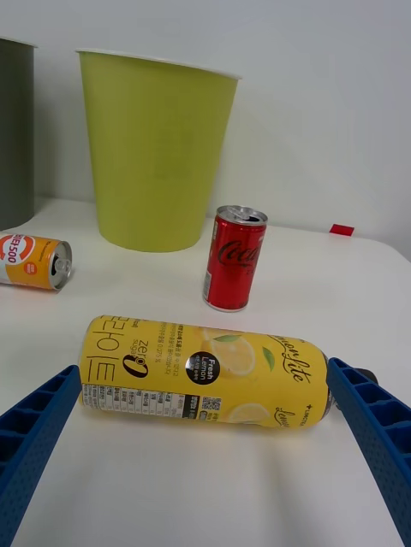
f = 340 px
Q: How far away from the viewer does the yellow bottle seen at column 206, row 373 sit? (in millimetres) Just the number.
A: 210
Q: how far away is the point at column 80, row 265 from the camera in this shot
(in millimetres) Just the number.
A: 407
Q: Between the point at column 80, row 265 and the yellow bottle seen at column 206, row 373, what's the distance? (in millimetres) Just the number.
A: 259
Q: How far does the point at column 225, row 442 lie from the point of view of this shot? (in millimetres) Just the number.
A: 229
